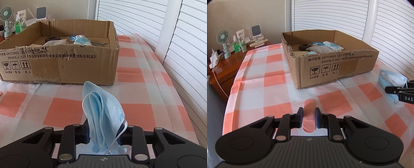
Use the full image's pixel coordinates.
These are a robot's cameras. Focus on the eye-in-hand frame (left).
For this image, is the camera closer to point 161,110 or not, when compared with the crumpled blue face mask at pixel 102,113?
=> No.
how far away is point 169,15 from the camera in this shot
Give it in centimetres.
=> 30.5 centimetres.
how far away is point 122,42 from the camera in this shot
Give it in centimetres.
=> 41.8 centimetres.
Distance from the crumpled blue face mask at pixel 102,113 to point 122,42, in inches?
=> 14.0 inches.
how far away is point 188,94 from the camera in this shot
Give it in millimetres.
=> 306 millimetres.
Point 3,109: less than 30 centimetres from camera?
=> Yes.
